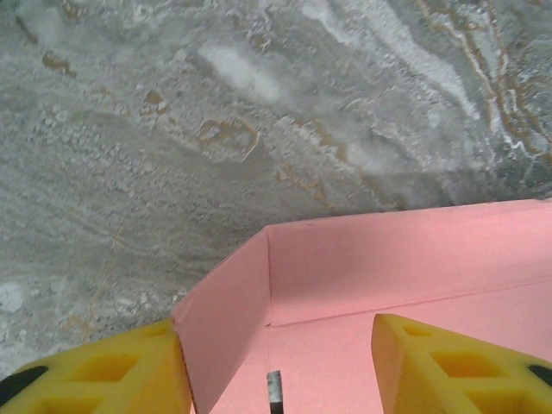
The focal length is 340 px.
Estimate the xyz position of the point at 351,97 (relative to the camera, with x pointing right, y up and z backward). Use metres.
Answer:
(0.028, 0.044, -0.135)

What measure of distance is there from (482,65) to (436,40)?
0.078 ft

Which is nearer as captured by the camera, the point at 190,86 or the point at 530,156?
the point at 190,86

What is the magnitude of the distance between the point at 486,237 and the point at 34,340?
17.9cm

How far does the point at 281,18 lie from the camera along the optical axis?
0.130m

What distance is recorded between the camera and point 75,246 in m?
0.119

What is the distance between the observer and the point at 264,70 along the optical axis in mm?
129

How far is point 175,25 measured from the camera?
123mm

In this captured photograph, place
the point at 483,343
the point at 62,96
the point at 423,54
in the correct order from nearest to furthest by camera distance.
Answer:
the point at 483,343, the point at 62,96, the point at 423,54

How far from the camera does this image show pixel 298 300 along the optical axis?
130 mm

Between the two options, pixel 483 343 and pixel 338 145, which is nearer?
pixel 483 343

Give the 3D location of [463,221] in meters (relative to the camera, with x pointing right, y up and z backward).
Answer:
(0.077, -0.006, -0.141)

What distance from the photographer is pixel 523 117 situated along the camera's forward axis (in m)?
0.149

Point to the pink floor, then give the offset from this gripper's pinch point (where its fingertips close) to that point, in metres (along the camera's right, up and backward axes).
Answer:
[336, 362], offset (0.021, -0.027, -0.041)

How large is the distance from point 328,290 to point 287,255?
0.022 meters

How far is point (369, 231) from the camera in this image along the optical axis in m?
0.134

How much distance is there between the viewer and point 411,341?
73 mm

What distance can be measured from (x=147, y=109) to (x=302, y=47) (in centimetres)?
6.3
